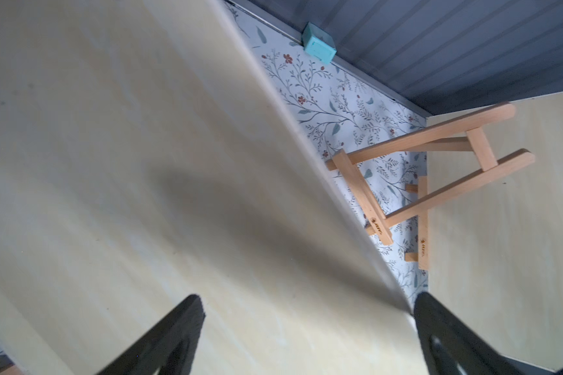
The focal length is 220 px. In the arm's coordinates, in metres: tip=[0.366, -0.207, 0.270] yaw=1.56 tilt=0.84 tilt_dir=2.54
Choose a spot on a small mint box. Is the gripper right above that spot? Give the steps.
Small mint box: at (318, 44)
Going straight down, the gripper lands at: (211, 252)
Offset right in the picture: about 0.158 m
Offset up in the picture: about 0.353 m
Picture right, in the arm's axes = (cos(yaw), sin(yaw)) = (cos(1.56), sin(1.56)) = (0.011, 1.000)
Picture up, in the arm's axes = (-sin(yaw), cos(yaw)) = (-1.000, 0.011)
Move = offset right * picture right + offset up * picture up = 0.158 * (0.011, 1.000) + 0.353 * (-1.000, 0.011) = (-0.351, 0.162) m
New position = tip + move = (0.366, -0.207) + (-0.351, 0.162) = (0.015, -0.045) m
Distance to move = sqrt((-0.351)^2 + 0.162^2) = 0.387 m
Lined up (within 0.02 m)? 0.387 >= 0.02, so no
